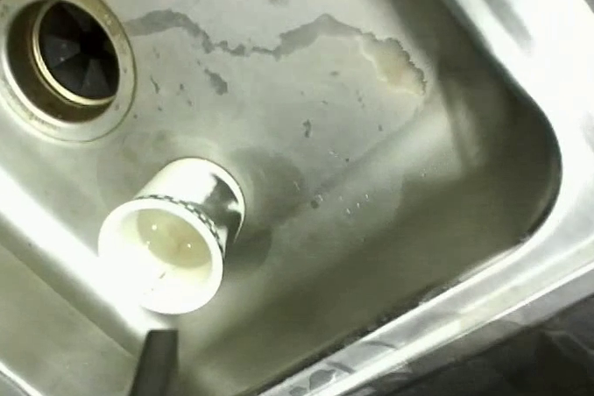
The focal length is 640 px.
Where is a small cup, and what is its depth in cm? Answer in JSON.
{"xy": [168, 231], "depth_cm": 43.3}
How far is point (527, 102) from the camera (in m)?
0.283
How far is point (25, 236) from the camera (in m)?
0.517
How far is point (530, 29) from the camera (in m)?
0.257
